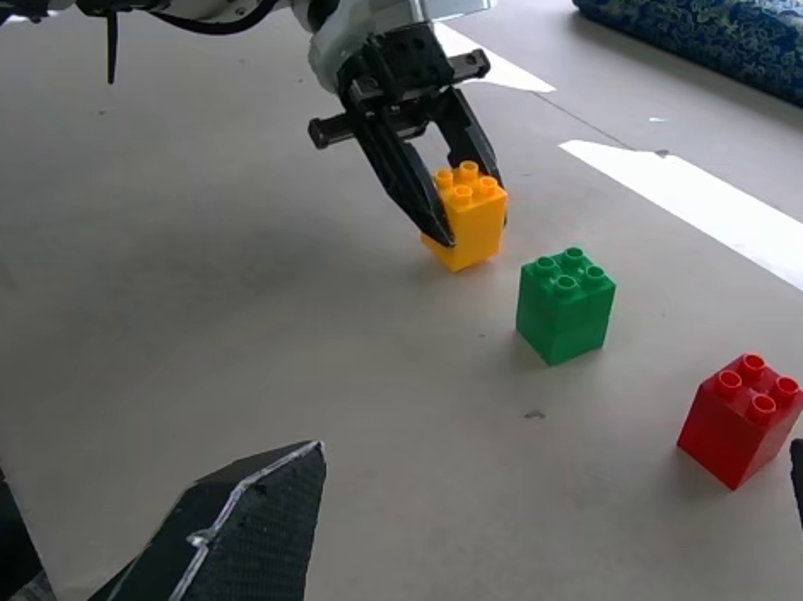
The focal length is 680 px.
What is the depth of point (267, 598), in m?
0.080
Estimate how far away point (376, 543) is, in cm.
24.0
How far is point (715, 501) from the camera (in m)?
0.264
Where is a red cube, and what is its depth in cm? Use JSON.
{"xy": [744, 420], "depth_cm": 25.2}
